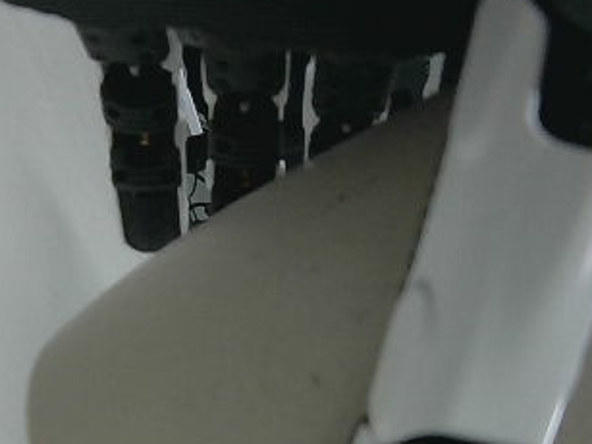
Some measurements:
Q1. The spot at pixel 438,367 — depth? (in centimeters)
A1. Depth: 8.0 cm.

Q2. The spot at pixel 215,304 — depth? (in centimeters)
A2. Depth: 11.6 cm.

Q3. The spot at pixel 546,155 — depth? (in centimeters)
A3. Depth: 7.4 cm.

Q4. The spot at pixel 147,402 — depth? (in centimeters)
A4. Depth: 11.8 cm.

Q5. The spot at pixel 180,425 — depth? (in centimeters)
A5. Depth: 11.6 cm.

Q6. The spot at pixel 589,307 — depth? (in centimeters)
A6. Depth: 7.9 cm.

